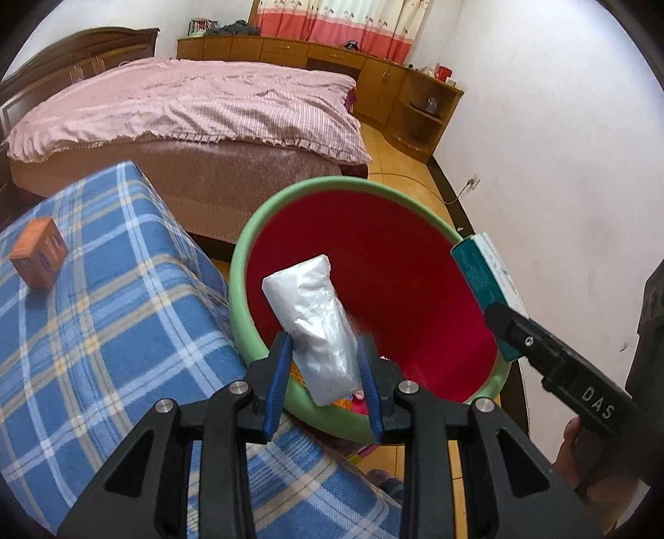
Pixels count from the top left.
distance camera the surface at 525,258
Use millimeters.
The depth is 856 millimeters.
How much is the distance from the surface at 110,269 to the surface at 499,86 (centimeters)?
They're about 196 centimeters apart.
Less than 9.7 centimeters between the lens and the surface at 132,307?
No
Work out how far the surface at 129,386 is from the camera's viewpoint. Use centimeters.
Maybe 11 centimeters.
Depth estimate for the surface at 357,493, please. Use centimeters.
I'd say 11 centimeters.
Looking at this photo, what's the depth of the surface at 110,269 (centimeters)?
Depth: 15 centimeters.
